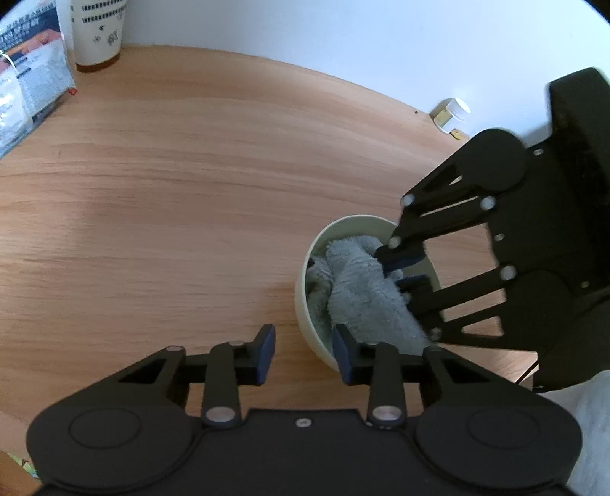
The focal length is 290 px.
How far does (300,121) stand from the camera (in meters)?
0.314

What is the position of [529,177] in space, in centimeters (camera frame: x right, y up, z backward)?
(12.5, 4.6, -11.6)

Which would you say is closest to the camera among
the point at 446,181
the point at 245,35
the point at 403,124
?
the point at 446,181

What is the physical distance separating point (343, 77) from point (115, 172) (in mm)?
371

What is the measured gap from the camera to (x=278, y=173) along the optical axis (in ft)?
0.895

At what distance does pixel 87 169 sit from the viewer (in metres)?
0.194

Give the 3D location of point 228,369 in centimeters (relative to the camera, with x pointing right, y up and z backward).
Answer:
(-2.4, -3.3, -8.1)

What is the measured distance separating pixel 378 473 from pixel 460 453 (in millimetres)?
17

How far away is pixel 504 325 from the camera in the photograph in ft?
0.389

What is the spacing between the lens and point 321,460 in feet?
0.145

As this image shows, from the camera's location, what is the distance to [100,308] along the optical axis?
6.63 inches

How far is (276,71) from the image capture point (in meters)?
0.338

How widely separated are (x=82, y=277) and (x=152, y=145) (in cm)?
13.9

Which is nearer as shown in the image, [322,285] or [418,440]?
[418,440]

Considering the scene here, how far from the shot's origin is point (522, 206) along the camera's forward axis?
0.393ft

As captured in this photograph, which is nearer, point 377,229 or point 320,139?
point 377,229

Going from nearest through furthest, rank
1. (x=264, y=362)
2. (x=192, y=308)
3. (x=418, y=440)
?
1. (x=418, y=440)
2. (x=264, y=362)
3. (x=192, y=308)

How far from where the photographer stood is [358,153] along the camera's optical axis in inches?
13.04

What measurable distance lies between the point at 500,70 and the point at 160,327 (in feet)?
2.073

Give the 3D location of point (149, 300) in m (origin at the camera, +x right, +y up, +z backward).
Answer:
(-0.115, -0.029, -0.187)

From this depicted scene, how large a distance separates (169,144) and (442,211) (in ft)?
0.797

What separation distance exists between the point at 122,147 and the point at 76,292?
142mm

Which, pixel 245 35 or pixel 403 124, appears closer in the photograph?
pixel 245 35
